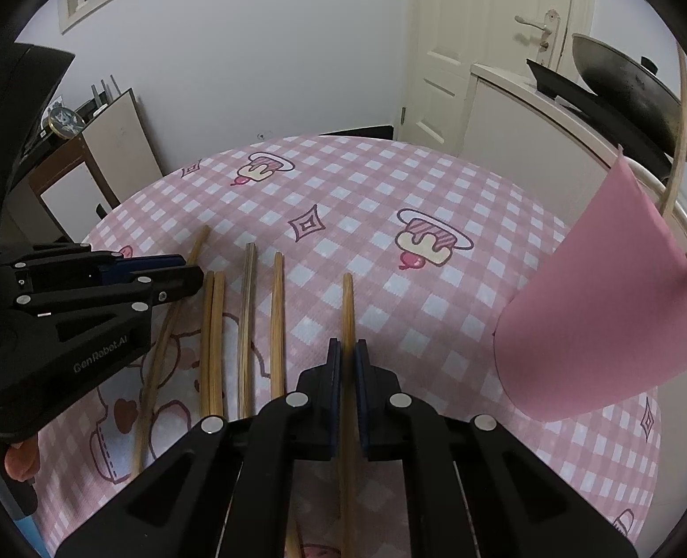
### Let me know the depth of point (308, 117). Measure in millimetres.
1307 millimetres

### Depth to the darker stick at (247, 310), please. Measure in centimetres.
13.8 centimetres

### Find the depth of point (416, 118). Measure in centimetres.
125.5 centimetres

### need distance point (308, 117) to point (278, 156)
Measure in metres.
1.335 metres

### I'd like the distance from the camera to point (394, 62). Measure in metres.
1.131 metres

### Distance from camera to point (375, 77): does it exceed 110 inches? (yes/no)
no

